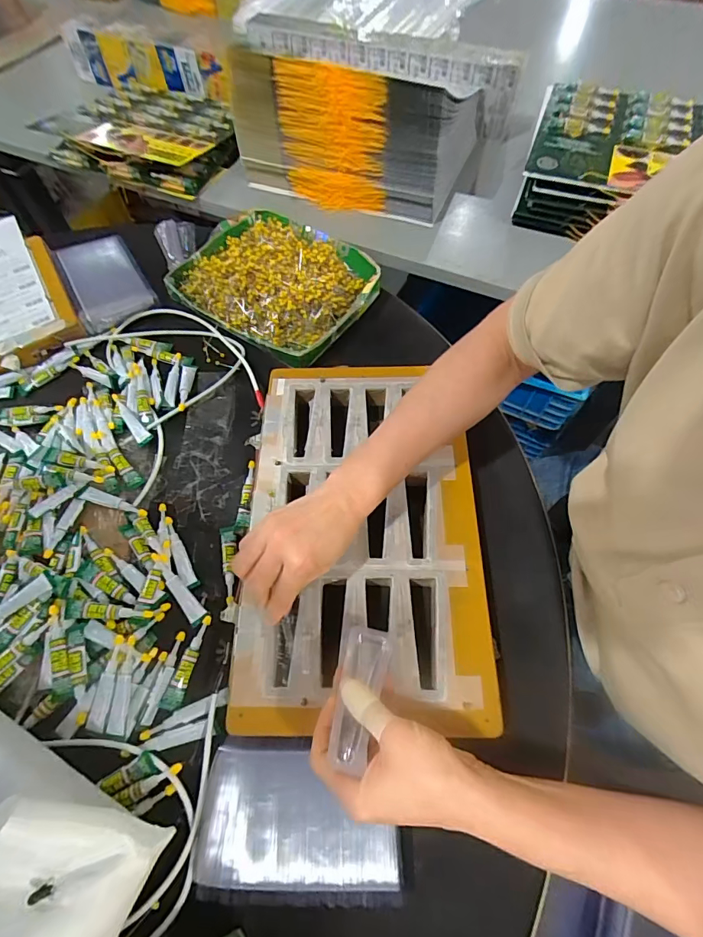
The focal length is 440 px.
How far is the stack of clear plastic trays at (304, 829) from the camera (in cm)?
34.8
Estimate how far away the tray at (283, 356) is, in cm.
62.6
